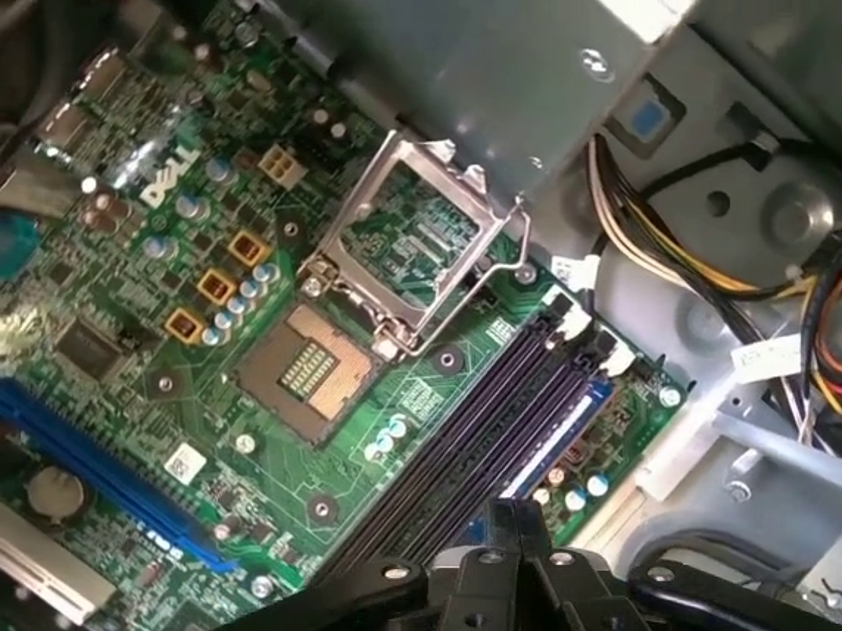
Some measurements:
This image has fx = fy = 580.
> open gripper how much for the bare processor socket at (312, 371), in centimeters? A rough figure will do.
I'd put it at 4 cm.
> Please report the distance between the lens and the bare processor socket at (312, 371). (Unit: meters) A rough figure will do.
It's about 0.22 m away.
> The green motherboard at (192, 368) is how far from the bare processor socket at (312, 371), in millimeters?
It's about 45 mm.
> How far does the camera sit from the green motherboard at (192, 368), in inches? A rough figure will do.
About 9 in from the camera.
